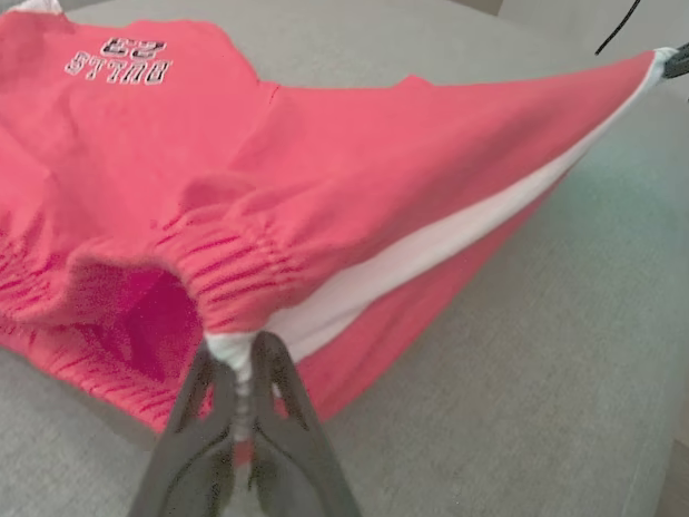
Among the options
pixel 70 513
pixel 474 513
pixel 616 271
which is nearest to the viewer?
pixel 70 513

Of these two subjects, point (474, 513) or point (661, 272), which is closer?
point (474, 513)

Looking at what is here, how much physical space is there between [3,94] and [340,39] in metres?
0.27

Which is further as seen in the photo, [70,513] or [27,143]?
[27,143]

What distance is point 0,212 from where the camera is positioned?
167 mm

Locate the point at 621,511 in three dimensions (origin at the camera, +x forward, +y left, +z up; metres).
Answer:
(0.198, -0.095, -0.088)

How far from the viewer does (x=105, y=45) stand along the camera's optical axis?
305 millimetres

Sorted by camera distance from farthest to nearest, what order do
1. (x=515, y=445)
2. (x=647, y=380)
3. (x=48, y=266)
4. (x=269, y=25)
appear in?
(x=269, y=25) > (x=647, y=380) > (x=515, y=445) > (x=48, y=266)

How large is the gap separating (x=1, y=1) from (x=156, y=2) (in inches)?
7.69

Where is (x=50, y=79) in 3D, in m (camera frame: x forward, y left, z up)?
(0.270, 0.153, 0.095)

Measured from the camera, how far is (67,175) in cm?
20.6

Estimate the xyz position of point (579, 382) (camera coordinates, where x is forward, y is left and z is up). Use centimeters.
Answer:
(23.3, -9.2, -5.0)

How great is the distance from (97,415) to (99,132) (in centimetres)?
14.5

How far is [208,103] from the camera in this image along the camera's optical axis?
0.28 metres

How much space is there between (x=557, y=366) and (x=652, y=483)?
52 mm

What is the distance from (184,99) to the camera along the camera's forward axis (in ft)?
0.92

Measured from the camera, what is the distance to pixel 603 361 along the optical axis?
0.25 m

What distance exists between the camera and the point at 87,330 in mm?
151

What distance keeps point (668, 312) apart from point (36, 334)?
280mm

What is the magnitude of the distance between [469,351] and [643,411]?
7.5cm

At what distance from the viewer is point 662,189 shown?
0.36 metres

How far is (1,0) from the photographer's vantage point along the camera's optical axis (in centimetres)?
49.1

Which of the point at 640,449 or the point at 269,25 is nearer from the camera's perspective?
the point at 640,449
